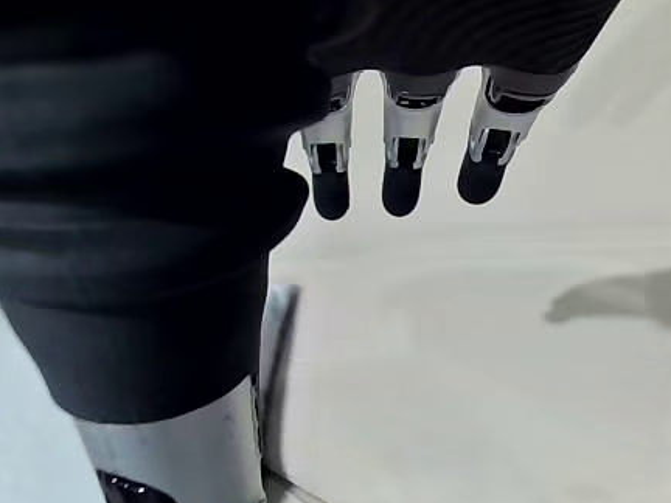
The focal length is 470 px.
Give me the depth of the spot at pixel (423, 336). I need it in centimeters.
31.9 cm

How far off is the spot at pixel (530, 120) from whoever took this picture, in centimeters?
14.4 cm

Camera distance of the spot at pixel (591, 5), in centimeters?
6.7 cm

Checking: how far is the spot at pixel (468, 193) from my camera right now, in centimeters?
18.2 cm

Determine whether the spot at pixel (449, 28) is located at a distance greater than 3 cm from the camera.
yes

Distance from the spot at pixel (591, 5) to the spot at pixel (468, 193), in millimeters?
116 mm

